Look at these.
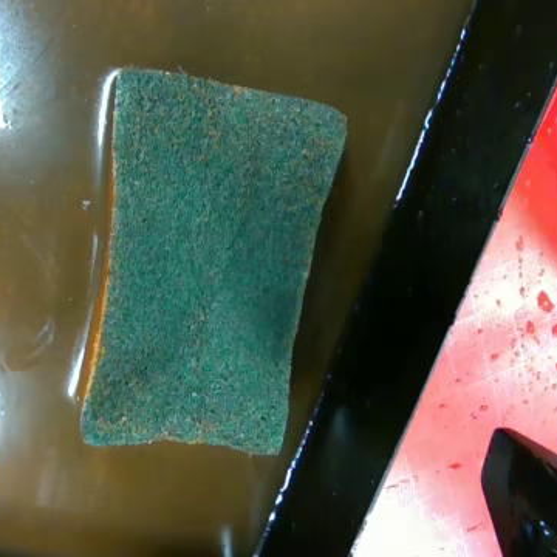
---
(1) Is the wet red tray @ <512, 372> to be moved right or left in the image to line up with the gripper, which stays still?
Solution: left
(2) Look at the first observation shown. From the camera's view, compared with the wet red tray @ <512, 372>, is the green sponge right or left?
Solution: left
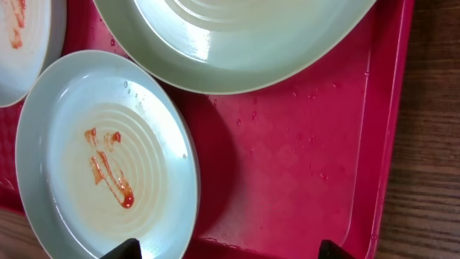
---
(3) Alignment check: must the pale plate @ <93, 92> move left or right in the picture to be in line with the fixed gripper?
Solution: right
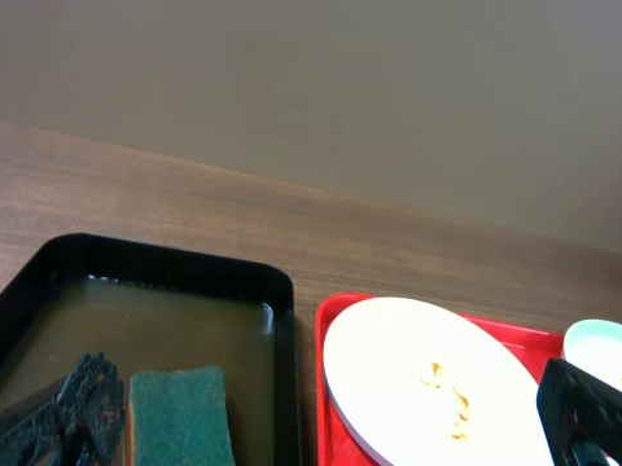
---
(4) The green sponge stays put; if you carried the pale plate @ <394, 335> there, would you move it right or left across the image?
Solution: left
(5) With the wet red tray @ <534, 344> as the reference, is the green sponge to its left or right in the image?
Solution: left
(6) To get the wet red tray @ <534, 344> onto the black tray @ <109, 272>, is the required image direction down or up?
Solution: up
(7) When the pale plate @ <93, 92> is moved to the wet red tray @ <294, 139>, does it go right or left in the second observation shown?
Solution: right
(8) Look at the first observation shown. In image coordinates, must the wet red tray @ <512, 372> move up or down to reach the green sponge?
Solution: up
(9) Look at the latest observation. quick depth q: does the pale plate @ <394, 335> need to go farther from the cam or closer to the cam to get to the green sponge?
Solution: closer
